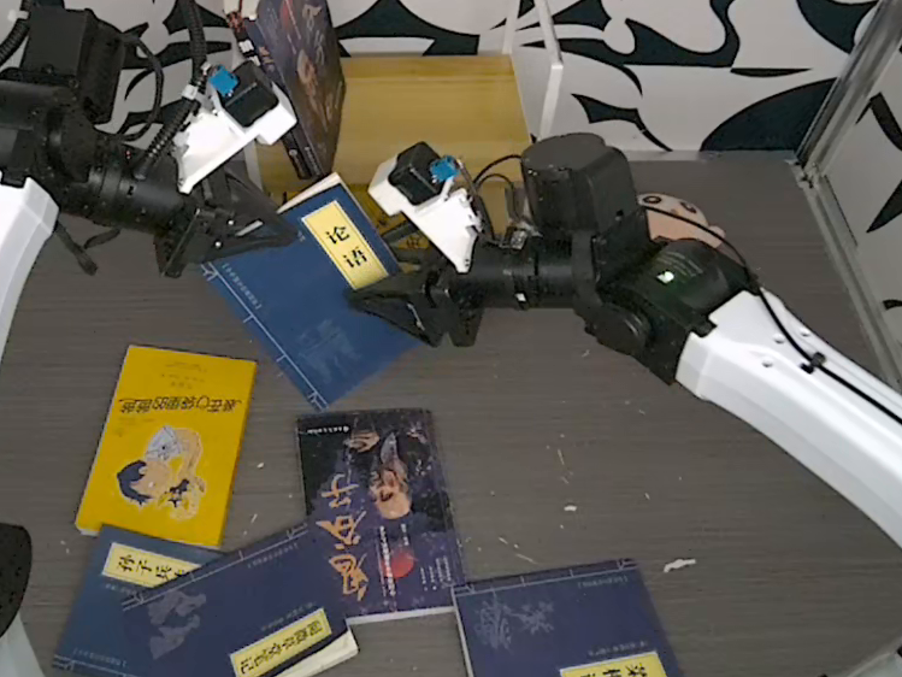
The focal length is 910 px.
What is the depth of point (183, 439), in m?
0.959
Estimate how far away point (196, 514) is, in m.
0.908
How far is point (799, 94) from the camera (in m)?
1.230
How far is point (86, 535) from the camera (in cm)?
90.3
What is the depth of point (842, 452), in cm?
48.7
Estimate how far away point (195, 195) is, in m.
0.609
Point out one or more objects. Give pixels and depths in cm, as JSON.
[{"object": "purple book", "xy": [379, 506], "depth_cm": 91.3}, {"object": "yellow cartoon book", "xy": [167, 458], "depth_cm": 94.6}]
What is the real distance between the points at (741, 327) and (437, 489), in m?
0.457
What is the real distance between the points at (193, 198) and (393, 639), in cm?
47.3
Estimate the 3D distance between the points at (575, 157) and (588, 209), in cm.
3.4
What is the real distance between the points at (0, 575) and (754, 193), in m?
1.093
